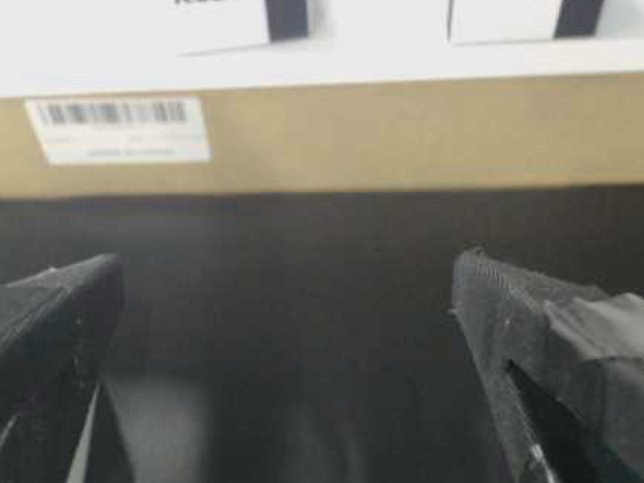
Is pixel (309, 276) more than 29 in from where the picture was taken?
no
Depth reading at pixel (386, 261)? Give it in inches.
15.8
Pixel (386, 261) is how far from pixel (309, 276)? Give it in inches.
1.3
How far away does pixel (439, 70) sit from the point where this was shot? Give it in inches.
13.0
